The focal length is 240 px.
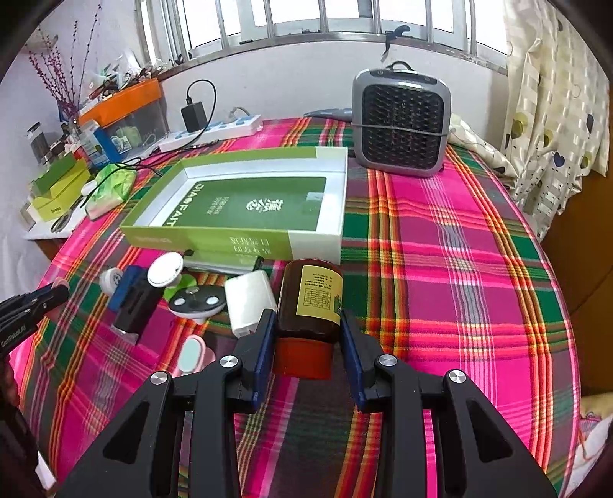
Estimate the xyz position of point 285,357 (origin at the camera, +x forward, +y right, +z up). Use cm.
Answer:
(9.2, -0.8, -4.2)

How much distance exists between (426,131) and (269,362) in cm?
26.4

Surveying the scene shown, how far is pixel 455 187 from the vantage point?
0.815 feet

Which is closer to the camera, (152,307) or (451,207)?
(152,307)

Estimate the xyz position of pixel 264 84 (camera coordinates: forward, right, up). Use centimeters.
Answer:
(51.3, -11.0, 47.3)

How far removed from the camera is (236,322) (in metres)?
0.140

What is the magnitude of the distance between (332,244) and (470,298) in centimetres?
11.9

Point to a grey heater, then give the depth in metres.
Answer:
[400,122], 0.214 metres

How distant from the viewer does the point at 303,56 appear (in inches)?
17.46

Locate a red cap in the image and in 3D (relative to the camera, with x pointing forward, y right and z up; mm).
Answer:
(304, 359), at (90, 0, -42)

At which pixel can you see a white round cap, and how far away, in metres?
(165,269), 0.158 metres

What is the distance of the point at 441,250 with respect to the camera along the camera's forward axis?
0.184 metres

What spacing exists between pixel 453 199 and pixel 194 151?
1.535 feet

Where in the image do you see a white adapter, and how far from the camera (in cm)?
(250, 303), 14.8 cm

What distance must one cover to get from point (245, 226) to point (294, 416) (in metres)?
0.173

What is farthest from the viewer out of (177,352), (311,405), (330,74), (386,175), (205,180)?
(330,74)

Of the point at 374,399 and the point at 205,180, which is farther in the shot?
the point at 205,180

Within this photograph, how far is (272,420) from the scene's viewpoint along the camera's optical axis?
0.375 feet

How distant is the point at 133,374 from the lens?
13.2 cm

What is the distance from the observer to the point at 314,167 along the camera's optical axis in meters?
0.275

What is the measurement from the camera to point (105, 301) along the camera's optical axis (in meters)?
0.181
